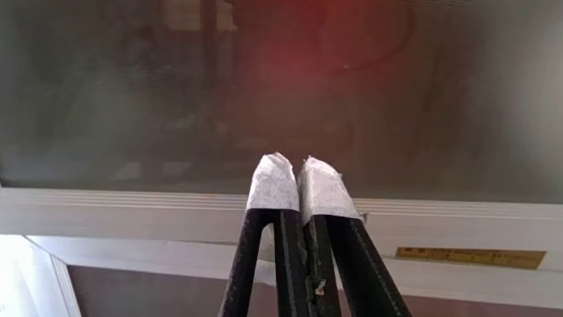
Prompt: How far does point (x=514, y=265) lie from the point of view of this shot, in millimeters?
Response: That's 306 mm.

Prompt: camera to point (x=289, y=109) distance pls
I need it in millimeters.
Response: Depth: 279 mm.

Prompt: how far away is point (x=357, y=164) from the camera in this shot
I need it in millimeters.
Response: It's 297 mm away.

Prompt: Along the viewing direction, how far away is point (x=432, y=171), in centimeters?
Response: Its depth is about 29.6 cm.

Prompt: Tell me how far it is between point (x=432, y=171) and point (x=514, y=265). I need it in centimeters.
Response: 7.6 cm

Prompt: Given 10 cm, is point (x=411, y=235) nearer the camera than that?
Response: No

